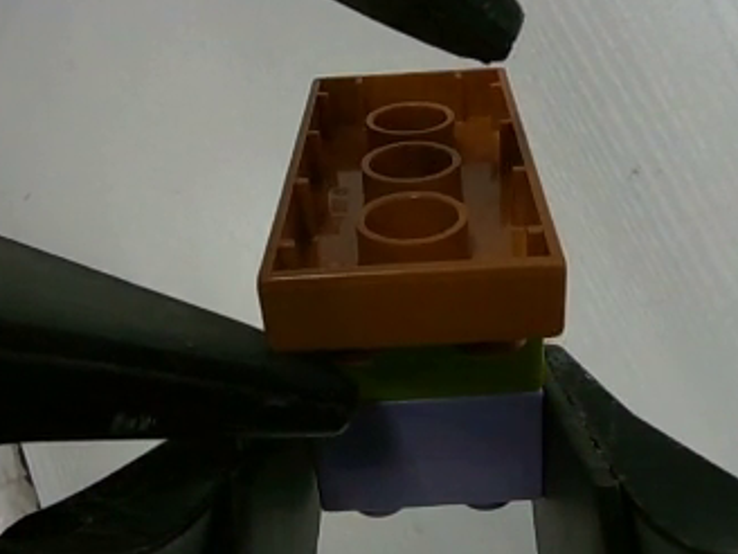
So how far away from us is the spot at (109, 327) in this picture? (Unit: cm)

Approx. 7.6cm.

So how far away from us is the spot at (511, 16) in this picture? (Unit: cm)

Approx. 9.5cm.

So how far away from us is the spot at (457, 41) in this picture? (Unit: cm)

Approx. 10.0cm.

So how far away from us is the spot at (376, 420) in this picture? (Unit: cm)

Approx. 11.6cm.

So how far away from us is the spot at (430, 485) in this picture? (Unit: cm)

Approx. 12.3cm.

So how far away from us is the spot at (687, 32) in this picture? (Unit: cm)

Approx. 26.3cm.

